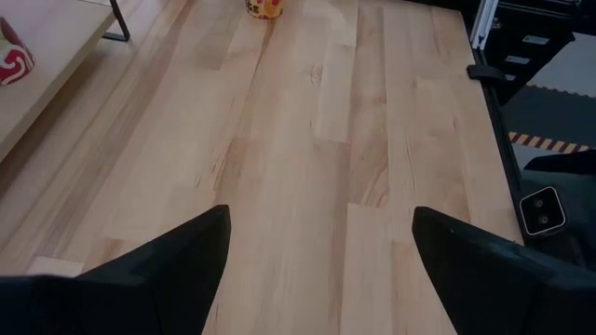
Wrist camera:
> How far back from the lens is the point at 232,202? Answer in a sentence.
That's 31.4cm.
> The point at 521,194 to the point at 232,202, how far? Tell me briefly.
33.5cm or so.
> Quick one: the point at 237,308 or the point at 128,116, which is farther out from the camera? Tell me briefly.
The point at 128,116, by depth.
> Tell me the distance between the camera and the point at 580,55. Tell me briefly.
Approximately 176.1cm.
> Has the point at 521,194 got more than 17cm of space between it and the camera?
yes
